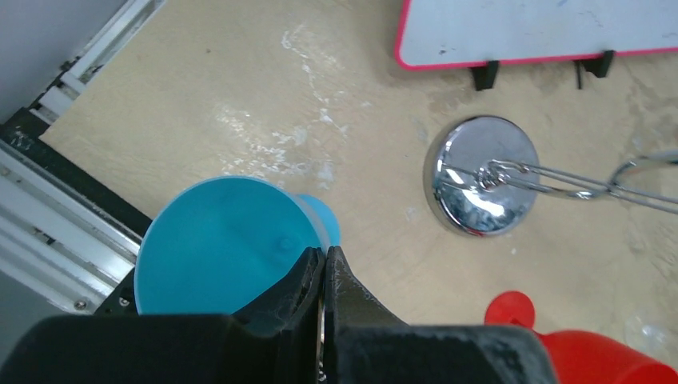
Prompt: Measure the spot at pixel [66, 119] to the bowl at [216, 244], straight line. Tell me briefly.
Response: Roughly 26.6 cm in a straight line.

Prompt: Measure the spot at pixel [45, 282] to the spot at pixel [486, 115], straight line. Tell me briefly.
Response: Roughly 49.2 cm in a straight line.

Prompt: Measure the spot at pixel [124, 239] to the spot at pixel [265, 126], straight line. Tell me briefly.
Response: Roughly 18.1 cm in a straight line.

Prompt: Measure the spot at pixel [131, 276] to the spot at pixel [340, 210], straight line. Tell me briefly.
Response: Roughly 22.3 cm in a straight line.

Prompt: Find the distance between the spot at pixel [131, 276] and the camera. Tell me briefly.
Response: 33.9 cm.

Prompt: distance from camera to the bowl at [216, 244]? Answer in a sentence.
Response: The depth is 17.6 cm.

